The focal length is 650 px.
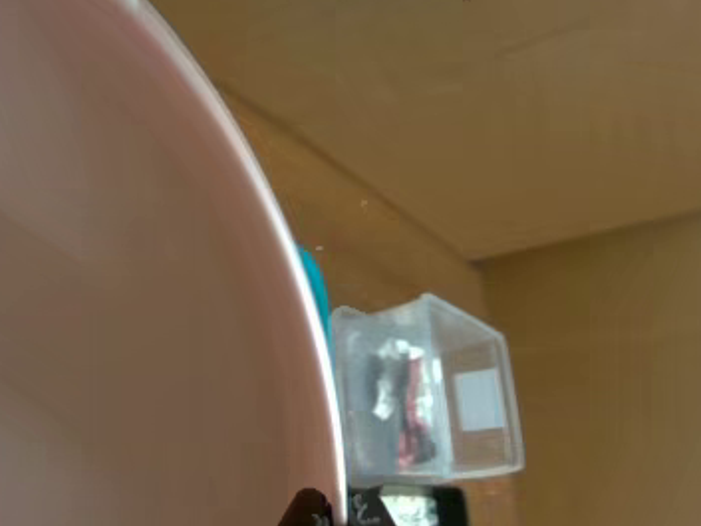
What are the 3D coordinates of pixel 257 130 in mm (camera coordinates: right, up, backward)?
(-91, 129, -634)

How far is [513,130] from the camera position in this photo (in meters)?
0.739

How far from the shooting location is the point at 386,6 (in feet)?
1.702

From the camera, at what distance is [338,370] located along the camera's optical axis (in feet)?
2.175

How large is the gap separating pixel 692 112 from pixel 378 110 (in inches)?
14.21

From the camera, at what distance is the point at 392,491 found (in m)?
0.703

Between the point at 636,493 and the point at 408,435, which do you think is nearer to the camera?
the point at 408,435

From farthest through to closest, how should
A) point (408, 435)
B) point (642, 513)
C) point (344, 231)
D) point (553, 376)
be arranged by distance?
1. point (553, 376)
2. point (642, 513)
3. point (344, 231)
4. point (408, 435)

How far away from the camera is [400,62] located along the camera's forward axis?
0.593 metres

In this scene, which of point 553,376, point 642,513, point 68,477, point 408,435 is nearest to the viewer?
point 68,477

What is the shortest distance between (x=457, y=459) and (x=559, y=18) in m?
0.569

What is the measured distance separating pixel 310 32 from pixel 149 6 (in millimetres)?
128

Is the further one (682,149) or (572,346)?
(572,346)

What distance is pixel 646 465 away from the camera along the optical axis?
3.605ft

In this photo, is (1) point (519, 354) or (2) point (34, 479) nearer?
(2) point (34, 479)

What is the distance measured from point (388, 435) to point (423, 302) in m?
0.146

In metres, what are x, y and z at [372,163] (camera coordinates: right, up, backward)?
(0.026, 0.120, -0.793)

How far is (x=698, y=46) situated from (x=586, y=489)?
0.812 m

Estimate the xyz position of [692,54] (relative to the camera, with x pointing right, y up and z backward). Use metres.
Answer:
(0.324, 0.197, -0.624)

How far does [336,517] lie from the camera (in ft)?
0.285

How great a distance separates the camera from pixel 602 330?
3.838 feet

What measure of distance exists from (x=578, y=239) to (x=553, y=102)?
58.0 cm

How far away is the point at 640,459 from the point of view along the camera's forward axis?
3.623ft
